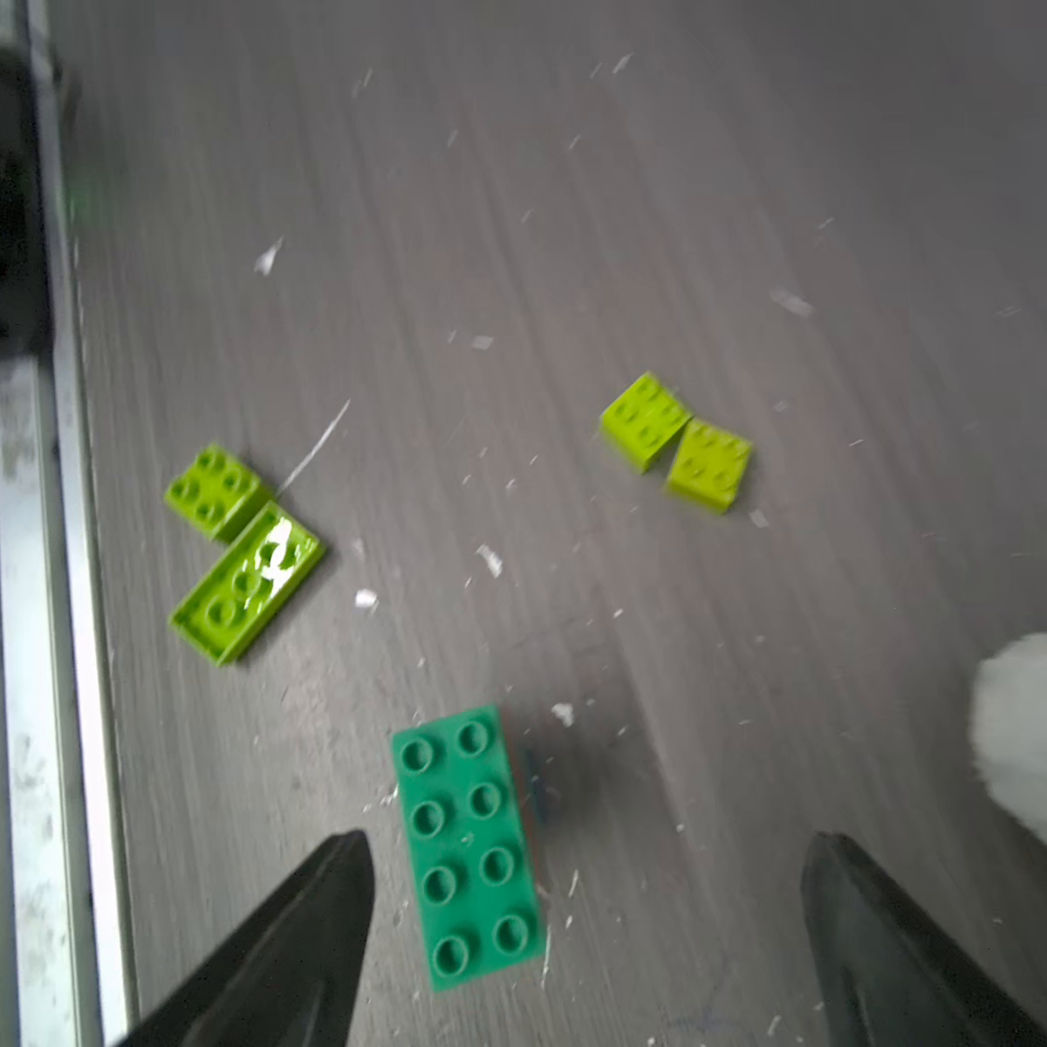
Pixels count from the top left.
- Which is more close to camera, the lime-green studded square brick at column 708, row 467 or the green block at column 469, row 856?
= green block
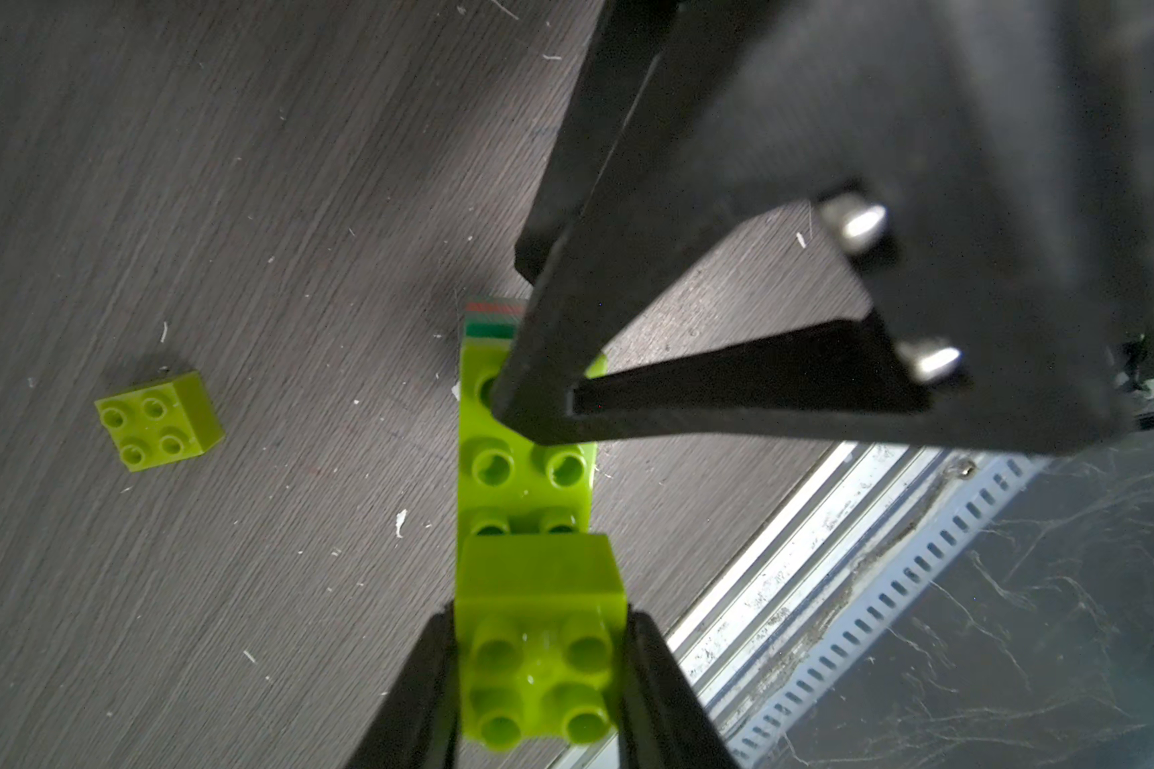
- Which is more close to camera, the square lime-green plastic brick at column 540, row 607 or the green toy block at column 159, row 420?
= square lime-green plastic brick
